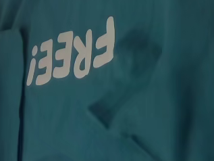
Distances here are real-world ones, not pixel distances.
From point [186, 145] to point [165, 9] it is 10.7 centimeters.
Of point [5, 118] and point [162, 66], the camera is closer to point [162, 66].
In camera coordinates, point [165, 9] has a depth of 31.5 centimeters.
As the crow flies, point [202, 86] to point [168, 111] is 3.1 centimeters.
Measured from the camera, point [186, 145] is 27.5 centimeters away.
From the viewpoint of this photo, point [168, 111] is 29.0 centimeters away.
